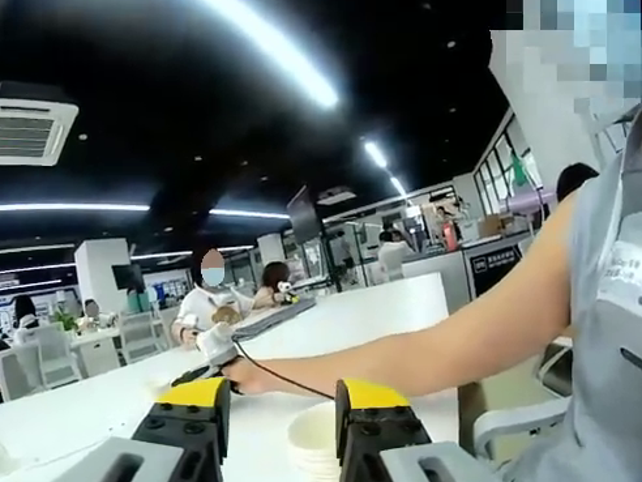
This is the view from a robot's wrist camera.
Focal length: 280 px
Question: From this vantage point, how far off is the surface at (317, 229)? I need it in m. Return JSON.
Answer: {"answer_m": 1.95}

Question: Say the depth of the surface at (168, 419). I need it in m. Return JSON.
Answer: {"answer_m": 0.07}

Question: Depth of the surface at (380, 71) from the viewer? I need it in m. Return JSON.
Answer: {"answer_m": 2.64}

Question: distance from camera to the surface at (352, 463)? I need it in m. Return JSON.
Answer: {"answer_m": 0.06}

